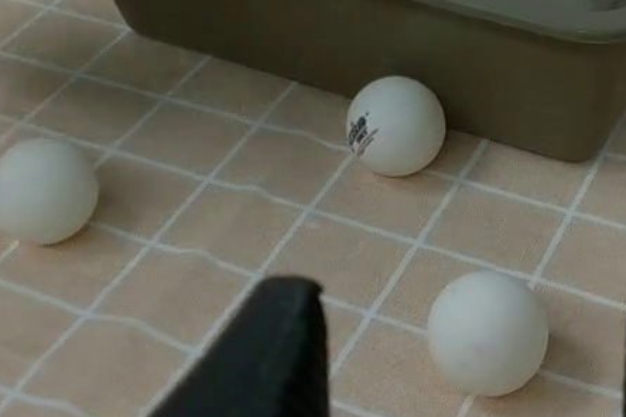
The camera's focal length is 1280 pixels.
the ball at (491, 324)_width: 4.0 centimeters
